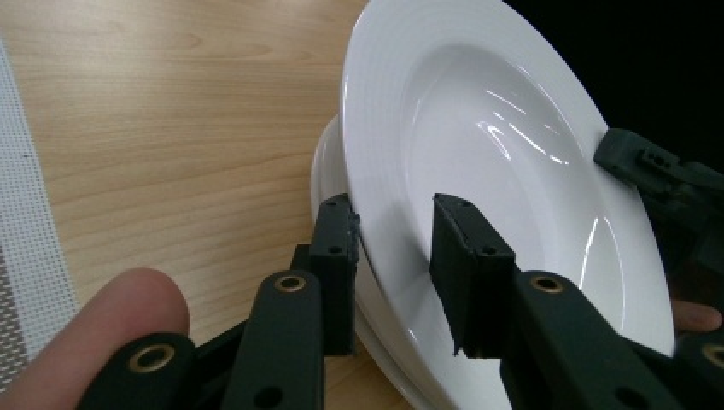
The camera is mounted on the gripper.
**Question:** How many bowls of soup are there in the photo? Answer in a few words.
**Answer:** There are none.

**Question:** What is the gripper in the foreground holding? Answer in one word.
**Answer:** Plate

**Question:** What's the distance from my viewpoint to point [48, 257] in mm?
**Answer:** 125 mm

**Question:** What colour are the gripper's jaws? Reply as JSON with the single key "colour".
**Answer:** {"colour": "black"}

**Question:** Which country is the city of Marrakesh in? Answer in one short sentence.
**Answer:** Marrakesh is in Morocco.

**Question:** Depth estimate for the top plate @ [504, 146], please. In mm, please.
**Answer:** 206 mm

**Question:** Measured from the camera, is point [81, 163] farther than point [548, 166]? True or false?
**Answer:** false

**Question:** Depth estimate for point [280, 192], please. In mm, please.
**Answer:** 196 mm

